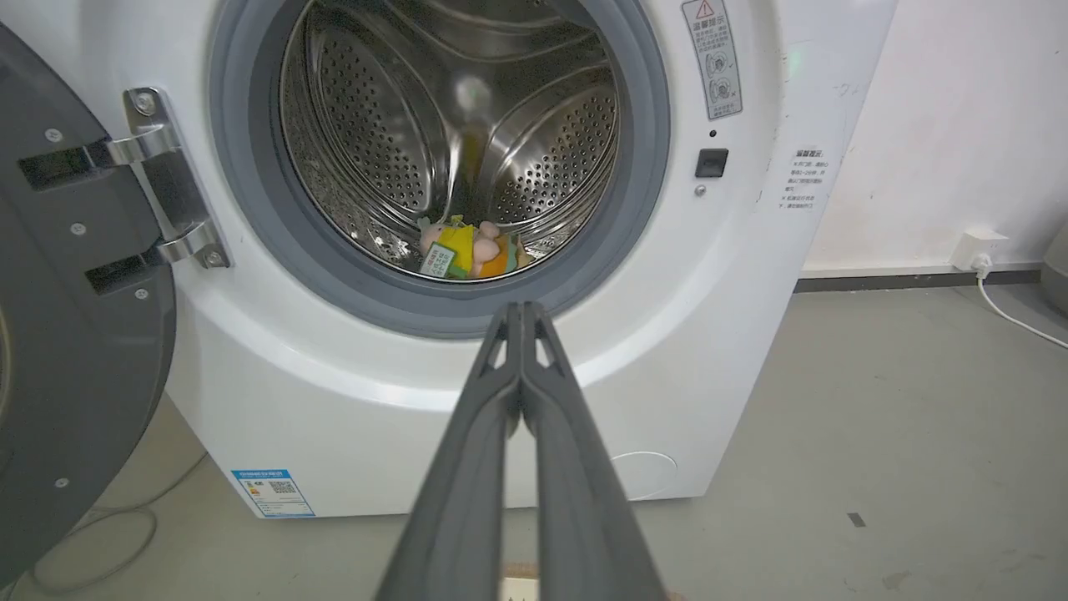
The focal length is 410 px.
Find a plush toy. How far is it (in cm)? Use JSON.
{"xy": [469, 251], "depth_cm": 55.6}
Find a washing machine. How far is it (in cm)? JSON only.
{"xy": [250, 136], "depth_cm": 29.5}
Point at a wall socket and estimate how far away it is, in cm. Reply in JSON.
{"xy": [980, 240], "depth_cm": 91.1}
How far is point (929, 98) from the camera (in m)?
0.770
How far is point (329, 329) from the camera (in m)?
0.392
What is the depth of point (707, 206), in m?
0.338
